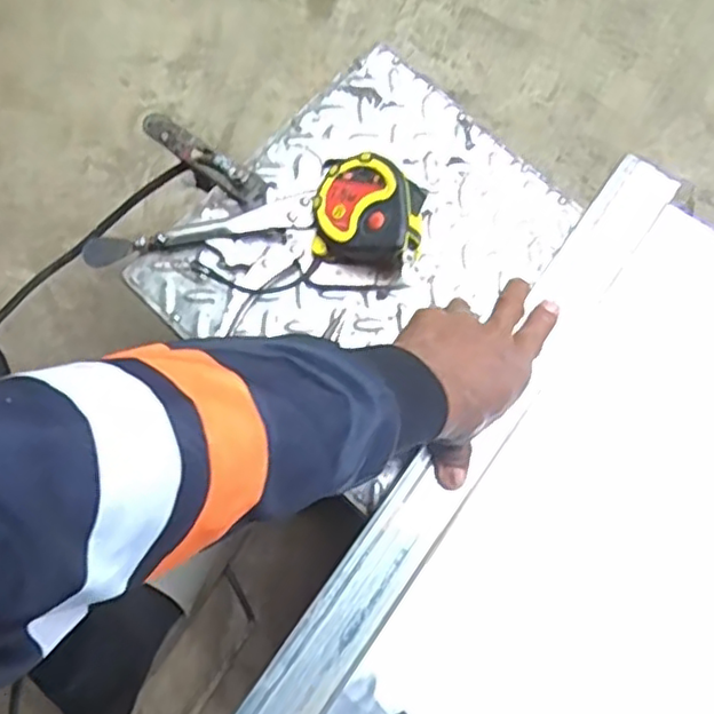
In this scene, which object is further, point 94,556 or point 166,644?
point 166,644

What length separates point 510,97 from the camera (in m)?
0.953

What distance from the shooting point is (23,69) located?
3.054ft

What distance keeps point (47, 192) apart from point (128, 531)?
0.809 meters

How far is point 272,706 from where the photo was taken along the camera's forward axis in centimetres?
47.5

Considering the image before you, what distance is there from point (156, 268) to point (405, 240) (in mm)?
204

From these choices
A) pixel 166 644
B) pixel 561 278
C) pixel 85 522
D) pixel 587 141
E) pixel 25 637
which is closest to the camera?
pixel 85 522

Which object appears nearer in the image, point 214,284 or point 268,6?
point 214,284

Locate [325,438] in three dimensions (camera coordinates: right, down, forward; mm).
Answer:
(-13, 35, 302)

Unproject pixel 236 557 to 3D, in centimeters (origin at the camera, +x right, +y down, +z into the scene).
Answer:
(-13.6, 22.6, 80.3)

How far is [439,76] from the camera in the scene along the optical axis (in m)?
0.961

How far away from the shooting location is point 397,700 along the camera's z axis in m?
0.503

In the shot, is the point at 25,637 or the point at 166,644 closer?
the point at 25,637

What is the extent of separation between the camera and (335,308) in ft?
1.862

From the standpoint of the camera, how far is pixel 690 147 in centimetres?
93.2

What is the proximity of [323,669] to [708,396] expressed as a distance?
0.348 meters

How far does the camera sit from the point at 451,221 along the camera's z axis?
0.582 m

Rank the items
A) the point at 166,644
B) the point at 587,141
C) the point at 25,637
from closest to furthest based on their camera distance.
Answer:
the point at 25,637
the point at 166,644
the point at 587,141

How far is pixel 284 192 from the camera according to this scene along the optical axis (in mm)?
588

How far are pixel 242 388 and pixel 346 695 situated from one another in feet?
1.077

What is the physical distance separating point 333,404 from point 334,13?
825 millimetres

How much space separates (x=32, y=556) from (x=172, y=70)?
0.889 meters

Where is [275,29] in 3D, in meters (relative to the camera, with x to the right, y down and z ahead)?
(-0.111, -0.446, 0.971)
